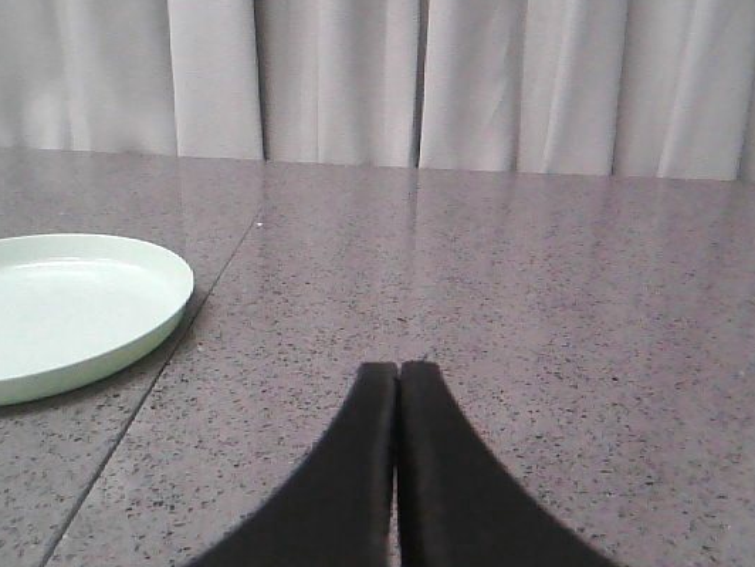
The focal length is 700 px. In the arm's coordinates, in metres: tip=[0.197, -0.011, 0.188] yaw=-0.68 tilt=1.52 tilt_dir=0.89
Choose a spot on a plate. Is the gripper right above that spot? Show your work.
Plate: at (47, 309)
Spot straight below the gripper: below the image
Error right in the image: about -0.195 m
Error up in the image: about 0.260 m
Image right, in the arm's axes = (cos(yaw), sin(yaw)) = (cos(-0.68), sin(-0.68)) = (0.778, -0.629)
Image up, in the arm's axes = (-sin(yaw), cos(yaw)) = (0.629, 0.778)
Move = error right * image right + error up * image up = -0.195 * (0.778, -0.629) + 0.260 * (0.629, 0.778) = (0.012, 0.325) m
Target = tip + move = (0.197, -0.011) + (0.012, 0.325) = (0.209, 0.314) m
Distance to move = sqrt(0.012^2 + 0.325^2) = 0.325 m
Lined up (within 0.02 m)? 0.325 >= 0.02, so no
